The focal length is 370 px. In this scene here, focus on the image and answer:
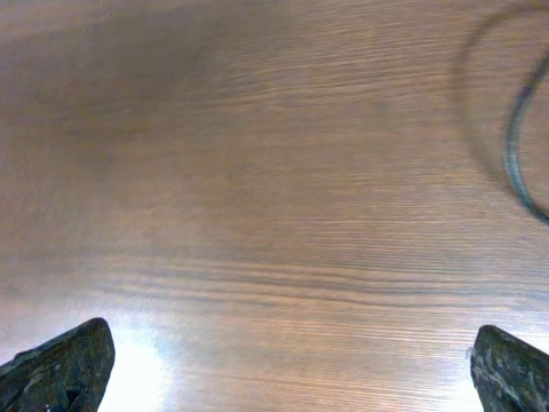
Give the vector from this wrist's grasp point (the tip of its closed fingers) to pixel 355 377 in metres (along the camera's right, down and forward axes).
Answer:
(0.062, 0.108, 0.210)

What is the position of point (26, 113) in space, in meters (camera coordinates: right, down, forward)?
(-0.259, -0.097, 0.403)

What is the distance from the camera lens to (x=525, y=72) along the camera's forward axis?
0.878ft

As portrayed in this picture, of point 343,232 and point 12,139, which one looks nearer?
point 343,232

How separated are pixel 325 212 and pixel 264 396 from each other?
171 mm

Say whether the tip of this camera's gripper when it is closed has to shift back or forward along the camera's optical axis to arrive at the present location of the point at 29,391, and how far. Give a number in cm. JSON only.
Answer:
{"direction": "back", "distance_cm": 2.6}

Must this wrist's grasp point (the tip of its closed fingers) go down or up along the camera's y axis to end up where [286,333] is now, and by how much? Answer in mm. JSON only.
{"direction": "down", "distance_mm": 76}

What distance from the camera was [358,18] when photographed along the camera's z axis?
30.3 cm

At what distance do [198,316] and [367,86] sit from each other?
0.826 feet

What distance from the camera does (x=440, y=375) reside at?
11.23 inches

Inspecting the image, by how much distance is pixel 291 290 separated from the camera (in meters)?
0.320

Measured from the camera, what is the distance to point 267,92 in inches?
12.85

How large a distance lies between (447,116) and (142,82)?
0.912 feet

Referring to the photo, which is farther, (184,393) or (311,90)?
(184,393)

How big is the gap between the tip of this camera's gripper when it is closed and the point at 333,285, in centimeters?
22.2

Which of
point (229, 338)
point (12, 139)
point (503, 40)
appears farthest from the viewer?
point (12, 139)

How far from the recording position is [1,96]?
413mm

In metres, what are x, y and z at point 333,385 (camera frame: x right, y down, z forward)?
(0.050, 0.151, 0.310)

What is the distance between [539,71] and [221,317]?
1.073 feet

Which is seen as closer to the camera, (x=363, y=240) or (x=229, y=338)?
(x=363, y=240)

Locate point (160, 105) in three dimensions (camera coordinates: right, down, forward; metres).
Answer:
(-0.107, -0.095, 0.357)

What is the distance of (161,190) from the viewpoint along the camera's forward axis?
35.7cm

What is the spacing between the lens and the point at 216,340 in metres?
0.341

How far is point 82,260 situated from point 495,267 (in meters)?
0.377

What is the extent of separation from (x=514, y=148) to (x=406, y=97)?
90 millimetres

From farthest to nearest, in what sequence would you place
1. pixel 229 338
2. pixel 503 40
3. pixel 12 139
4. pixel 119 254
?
pixel 12 139
pixel 119 254
pixel 229 338
pixel 503 40

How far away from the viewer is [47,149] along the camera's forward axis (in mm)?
395
